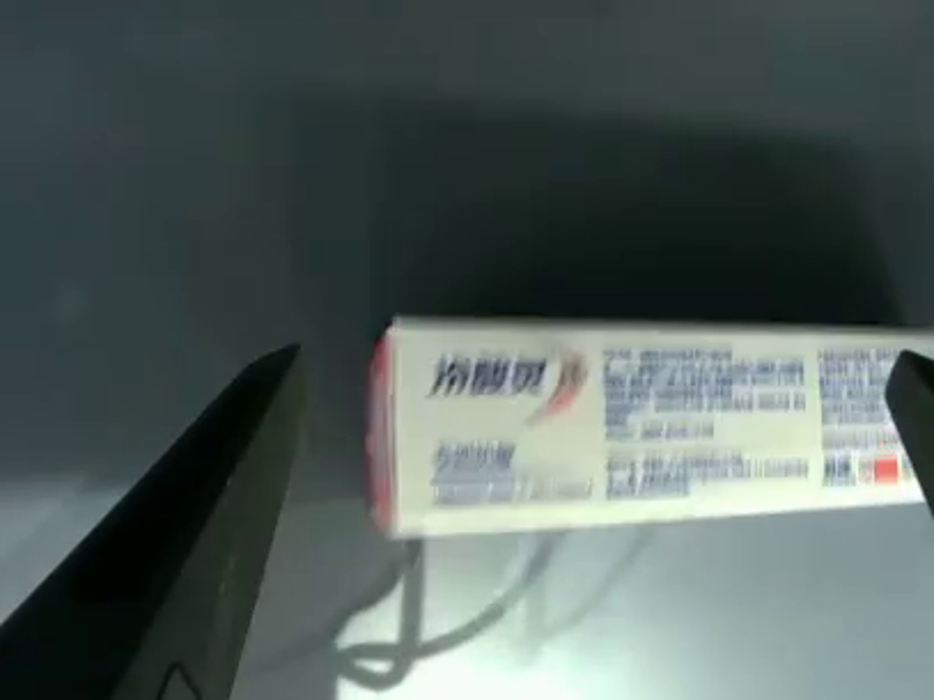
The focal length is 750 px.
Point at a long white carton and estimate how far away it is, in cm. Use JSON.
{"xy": [556, 425], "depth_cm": 16.8}
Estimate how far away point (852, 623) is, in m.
0.251
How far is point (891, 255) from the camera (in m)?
0.272
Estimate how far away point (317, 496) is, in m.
0.208
